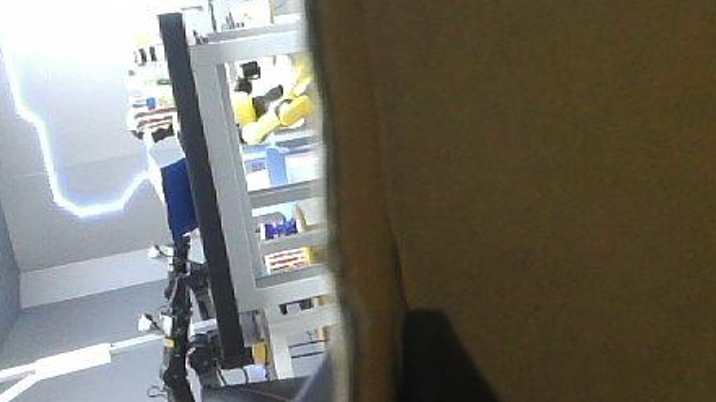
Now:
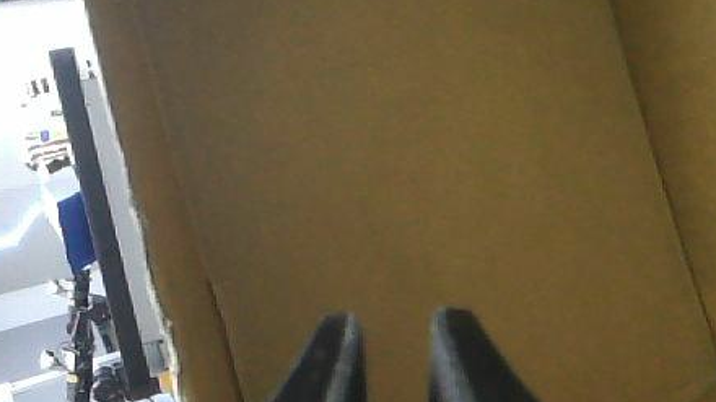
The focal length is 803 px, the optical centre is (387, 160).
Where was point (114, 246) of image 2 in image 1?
[216, 215]
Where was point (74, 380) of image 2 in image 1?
[170, 344]
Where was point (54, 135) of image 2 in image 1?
[160, 104]
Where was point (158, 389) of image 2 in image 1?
[251, 360]
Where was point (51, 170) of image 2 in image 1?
[155, 138]
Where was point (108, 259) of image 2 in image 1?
[209, 227]
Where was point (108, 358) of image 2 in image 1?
[203, 325]
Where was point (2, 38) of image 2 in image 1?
[115, 9]
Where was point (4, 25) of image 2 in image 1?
out of view
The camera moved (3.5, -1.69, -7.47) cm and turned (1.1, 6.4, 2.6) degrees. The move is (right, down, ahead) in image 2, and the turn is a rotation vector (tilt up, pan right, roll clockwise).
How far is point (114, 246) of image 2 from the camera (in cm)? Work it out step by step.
In image 1: (216, 215)
Lens distortion: small
Corrected for the turn = (216, 215) rotated by (-1.1, -6.4, -2.6) degrees = (122, 242)
Parallax in x = 122 - 114 = 8 px, too small to triangulate
Estimated depth ≈ 173.6 cm
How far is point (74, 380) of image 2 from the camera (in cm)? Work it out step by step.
In image 1: (170, 344)
Lens distortion: small
Corrected for the turn = (170, 344) rotated by (-1.1, -6.4, -2.6) degrees = (78, 380)
Parallax in x = 78 - 74 = 4 px, too small to triangulate
Estimated depth ≈ 202.0 cm
